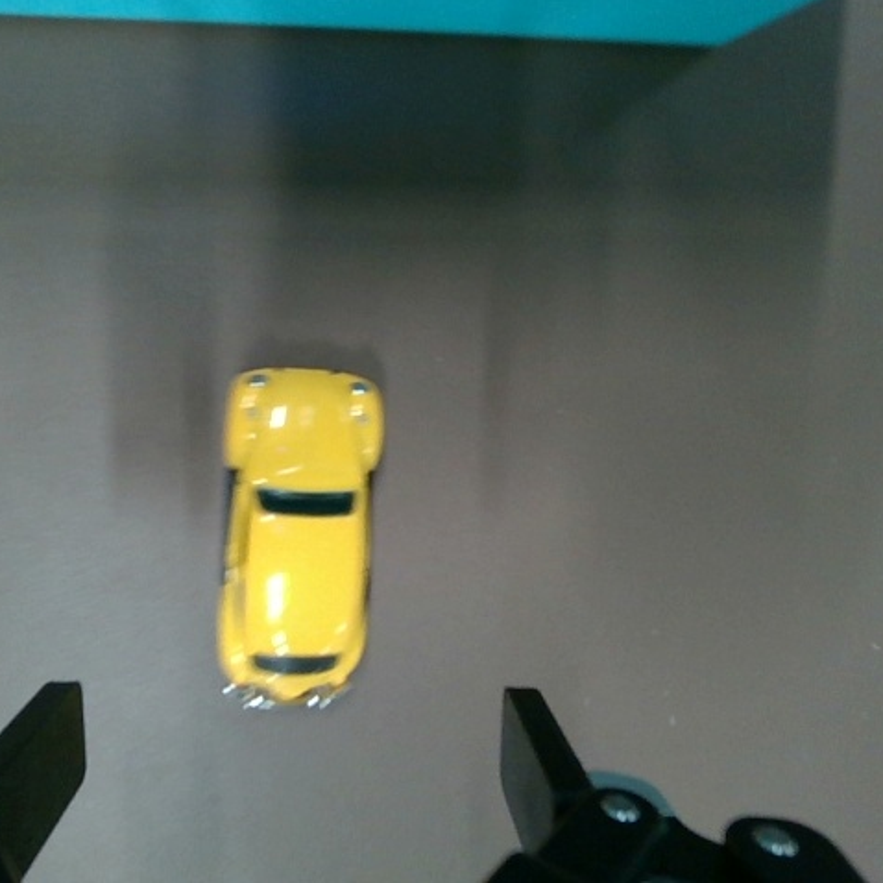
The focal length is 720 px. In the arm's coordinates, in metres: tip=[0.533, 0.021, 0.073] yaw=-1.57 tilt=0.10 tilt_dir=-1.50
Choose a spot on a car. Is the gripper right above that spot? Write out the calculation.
Car: pixel (298, 558)
Spot straight below the gripper: (293, 639)
Offset right in the image ~ 0.002 m
Offset up in the image ~ 0.023 m
Image right, in the arm's axes = (cos(yaw), sin(yaw)) = (cos(-1.57), sin(-1.57)) = (0.001, -1.000)
Image up, in the arm's axes = (-sin(yaw), cos(yaw)) = (1.000, 0.001)
Move = offset right * image right + offset up * image up = 0.002 * (0.001, -1.000) + 0.023 * (1.000, 0.001) = (0.023, -0.002) m
Target = tip + move = (0.533, 0.021) + (0.023, -0.002) = (0.556, 0.019) m
Length of the move = sqrt(0.023**2 + (-0.002)**2) = 0.023 m
Lined up (within 0.02 m)? 0.023 >= 0.02, so no
